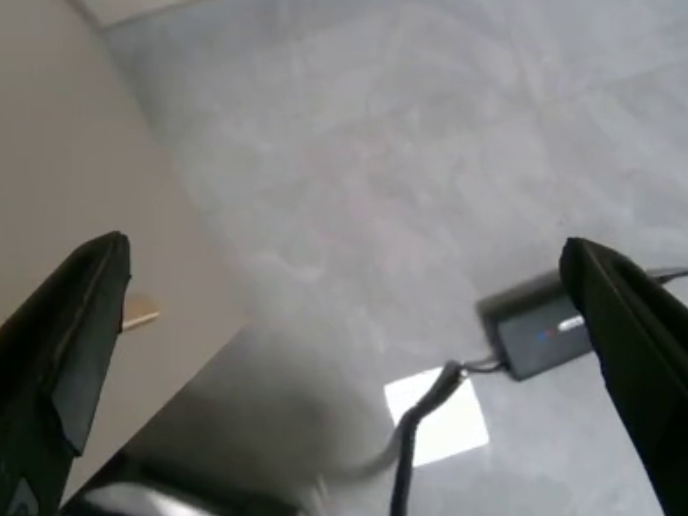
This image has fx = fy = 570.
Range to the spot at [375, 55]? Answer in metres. Approximately 0.789 m.
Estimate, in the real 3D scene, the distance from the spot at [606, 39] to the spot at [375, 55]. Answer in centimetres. ~32.5 cm
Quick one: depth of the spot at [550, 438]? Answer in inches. Close to 32.0 in.
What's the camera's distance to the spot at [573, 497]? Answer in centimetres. Depth: 82.5 cm.
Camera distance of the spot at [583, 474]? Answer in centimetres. Estimated at 82.3 cm.
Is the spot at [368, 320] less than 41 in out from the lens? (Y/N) Y.
